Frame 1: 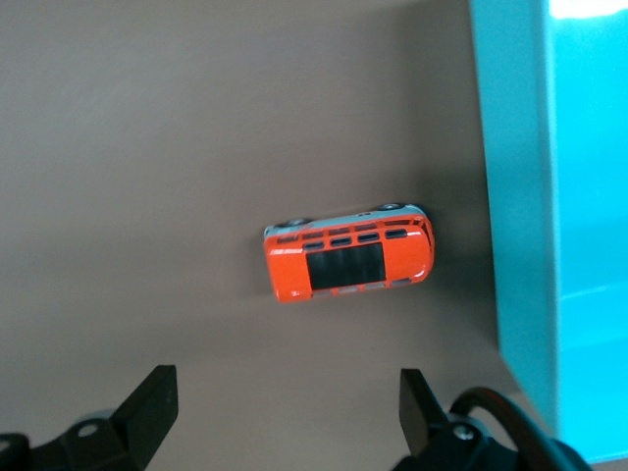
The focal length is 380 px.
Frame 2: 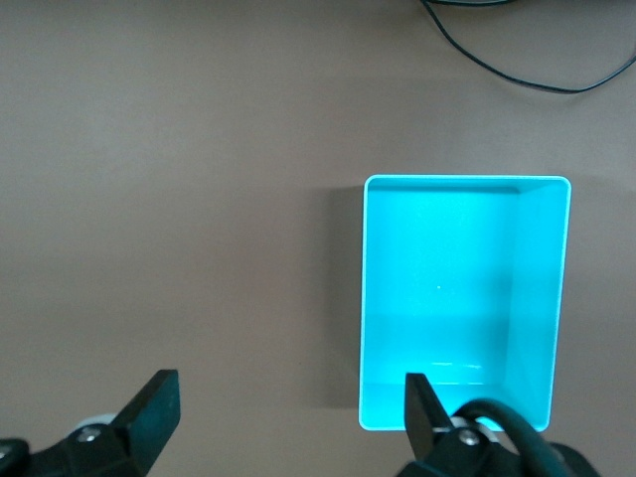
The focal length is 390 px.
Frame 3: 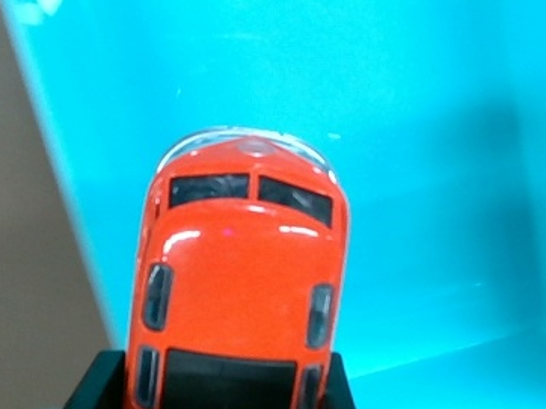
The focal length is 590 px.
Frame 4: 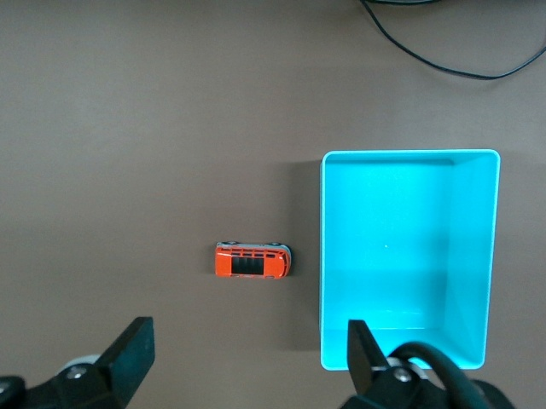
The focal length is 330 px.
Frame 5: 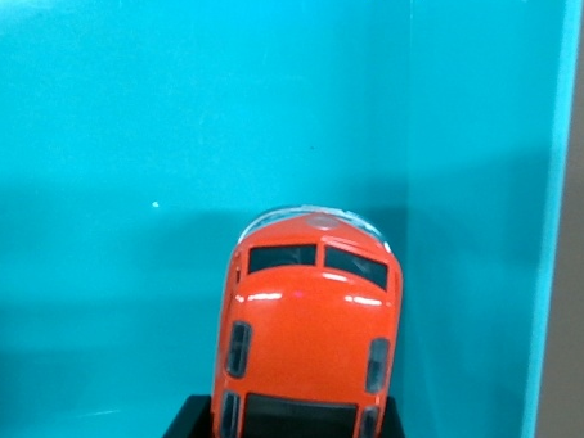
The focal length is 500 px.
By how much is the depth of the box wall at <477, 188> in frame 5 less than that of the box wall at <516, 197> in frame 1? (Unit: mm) 69
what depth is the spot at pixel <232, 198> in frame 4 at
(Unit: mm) 556
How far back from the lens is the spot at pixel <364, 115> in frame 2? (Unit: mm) 534
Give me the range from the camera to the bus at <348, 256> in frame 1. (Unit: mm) 249
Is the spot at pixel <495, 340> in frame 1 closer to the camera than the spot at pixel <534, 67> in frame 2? yes
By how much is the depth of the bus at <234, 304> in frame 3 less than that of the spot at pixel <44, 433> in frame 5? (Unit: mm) 119
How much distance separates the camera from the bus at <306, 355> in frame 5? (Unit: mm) 118
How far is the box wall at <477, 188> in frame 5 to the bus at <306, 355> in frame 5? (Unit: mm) 90
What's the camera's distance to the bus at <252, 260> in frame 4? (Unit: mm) 512
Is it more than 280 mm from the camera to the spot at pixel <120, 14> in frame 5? no
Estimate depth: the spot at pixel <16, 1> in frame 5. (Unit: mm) 198
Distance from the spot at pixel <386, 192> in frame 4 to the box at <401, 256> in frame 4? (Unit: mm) 114
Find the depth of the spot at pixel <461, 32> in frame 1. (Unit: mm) 262
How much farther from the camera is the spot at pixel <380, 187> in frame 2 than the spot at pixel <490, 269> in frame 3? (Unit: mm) 183
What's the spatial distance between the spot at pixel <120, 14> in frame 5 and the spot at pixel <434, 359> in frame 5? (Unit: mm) 188
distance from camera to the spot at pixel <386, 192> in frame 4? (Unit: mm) 549
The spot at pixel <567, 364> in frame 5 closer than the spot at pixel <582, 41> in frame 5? no
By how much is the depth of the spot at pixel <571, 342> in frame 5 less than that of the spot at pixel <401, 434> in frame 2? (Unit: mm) 340
